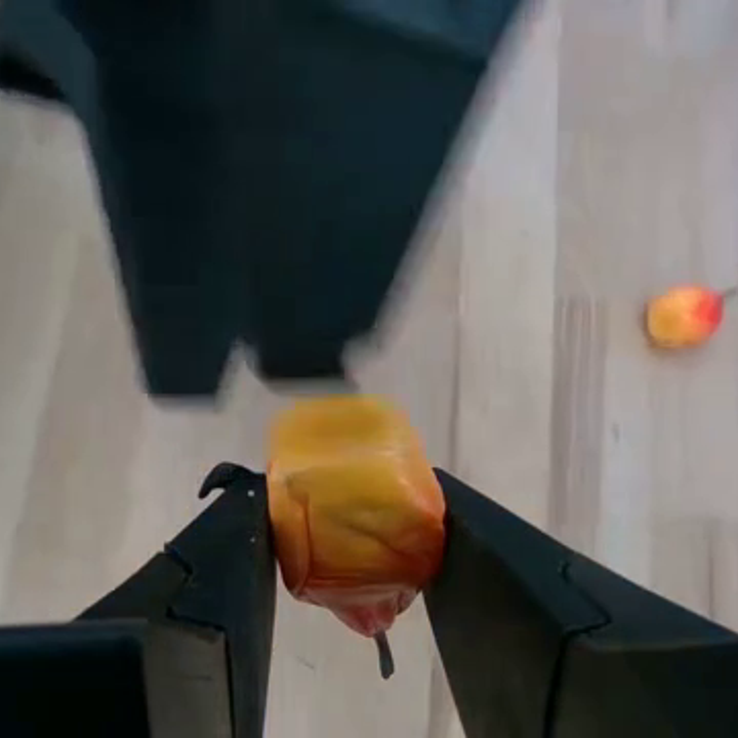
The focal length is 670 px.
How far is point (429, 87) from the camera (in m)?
0.06
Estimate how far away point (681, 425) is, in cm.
30.9
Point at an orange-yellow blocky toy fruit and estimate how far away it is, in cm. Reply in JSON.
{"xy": [351, 503], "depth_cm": 8.1}
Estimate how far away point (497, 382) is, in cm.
31.4
